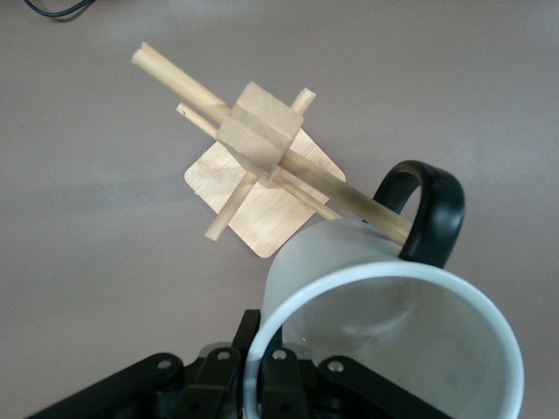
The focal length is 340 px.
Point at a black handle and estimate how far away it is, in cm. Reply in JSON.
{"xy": [432, 205], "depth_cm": 11.0}
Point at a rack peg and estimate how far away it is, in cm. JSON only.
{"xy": [345, 193], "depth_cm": 14.4}
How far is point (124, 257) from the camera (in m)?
0.462
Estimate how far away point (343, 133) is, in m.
0.464
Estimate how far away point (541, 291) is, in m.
0.489
